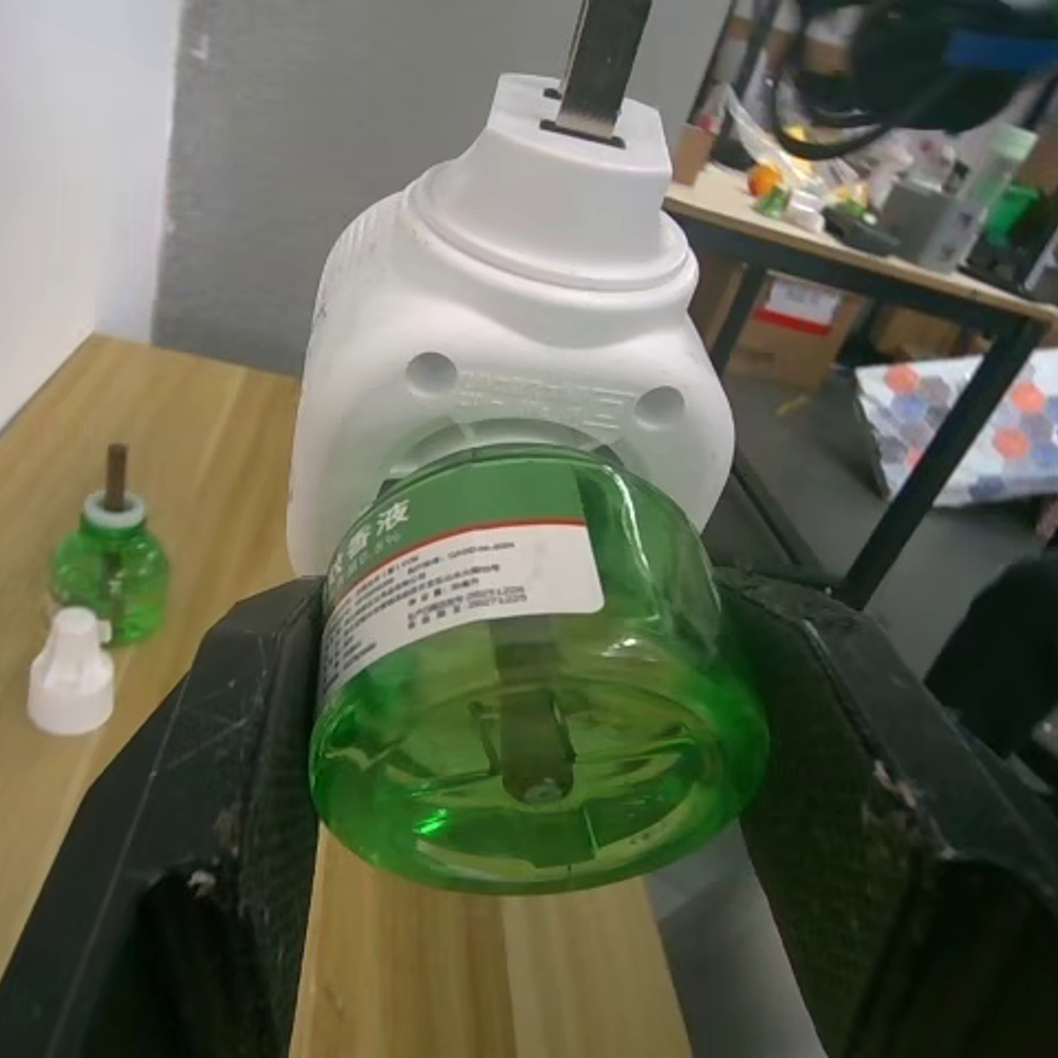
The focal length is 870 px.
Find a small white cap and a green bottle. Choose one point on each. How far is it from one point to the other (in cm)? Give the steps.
Small white cap: pixel (73, 673), depth ~ 27.4 cm
Green bottle: pixel (602, 750), depth ~ 7.4 cm
Gap in the image plane ~ 13.4 cm
Depth gap = 27.4 - 7.4 = 20.0 cm
Total distance = sqrt(gap in the image plane**2 + depth gap**2) = sqrt(13.4**2 + 20.0**2) = 24.1 cm
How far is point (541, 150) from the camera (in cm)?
8.0
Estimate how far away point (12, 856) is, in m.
0.240
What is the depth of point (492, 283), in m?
0.085
